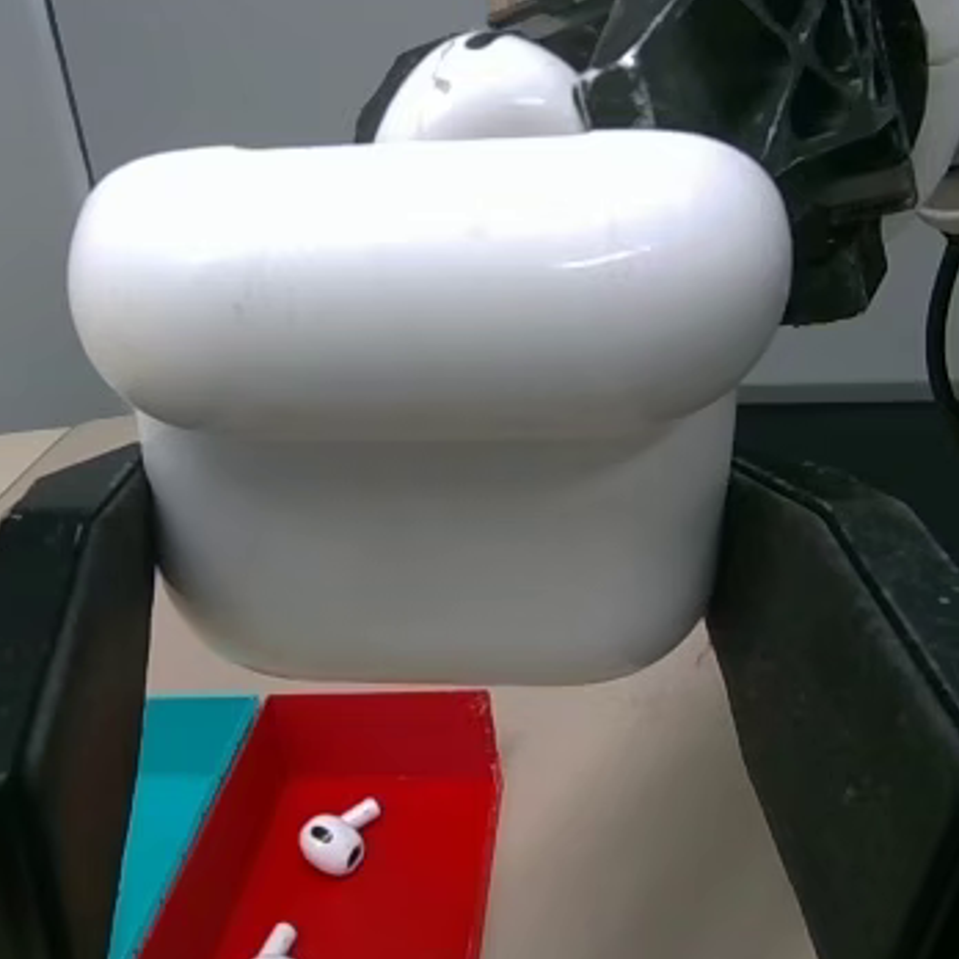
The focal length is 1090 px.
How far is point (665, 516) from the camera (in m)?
0.085
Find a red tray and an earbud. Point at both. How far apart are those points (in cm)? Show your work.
Red tray: pixel (389, 930), depth ≈ 28.3 cm
Earbud: pixel (329, 839), depth ≈ 30.8 cm
Offset across the image ≈ 2.1 cm
Depth offset = 30.8 - 28.3 = 2.5 cm
Straight-line distance = √(offset across the image² + depth offset²) = √(2.1² + 2.5²) = 3.3 cm
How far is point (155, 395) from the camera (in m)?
0.076
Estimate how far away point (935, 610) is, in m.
0.067
